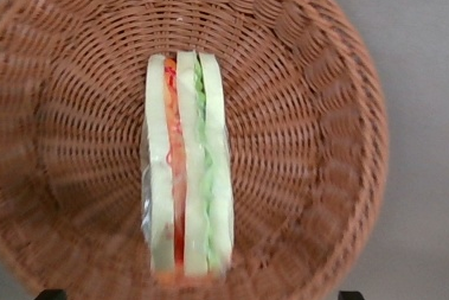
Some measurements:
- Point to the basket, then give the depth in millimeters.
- <332, 87>, 314 mm
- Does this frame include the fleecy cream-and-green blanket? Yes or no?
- no
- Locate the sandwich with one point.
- <187, 163>
